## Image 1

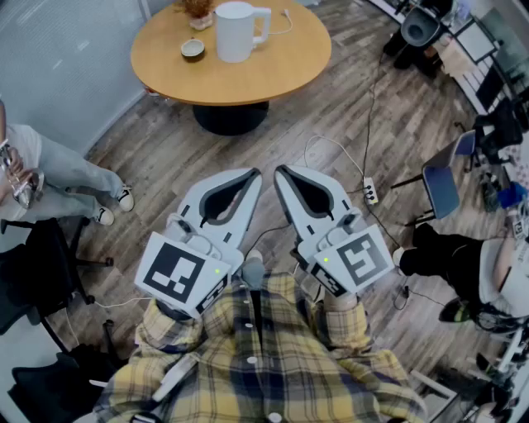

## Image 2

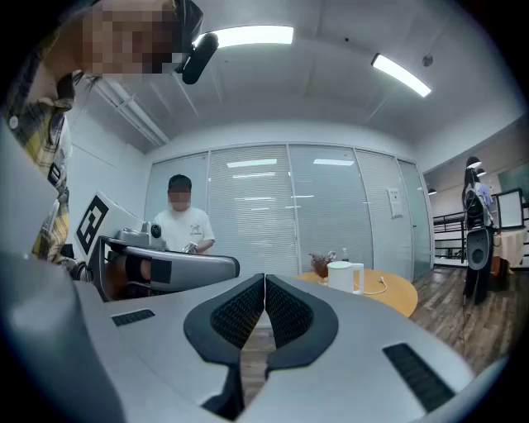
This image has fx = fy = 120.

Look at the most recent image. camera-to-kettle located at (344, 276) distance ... 1.7 ft.
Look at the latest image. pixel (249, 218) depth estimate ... 4.6 ft.
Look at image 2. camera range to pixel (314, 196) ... 4.8 ft.
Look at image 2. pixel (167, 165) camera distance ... 5.0 ft.
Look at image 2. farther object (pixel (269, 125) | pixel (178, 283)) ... Pixel (269, 125).
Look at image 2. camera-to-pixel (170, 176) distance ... 4.9 ft.
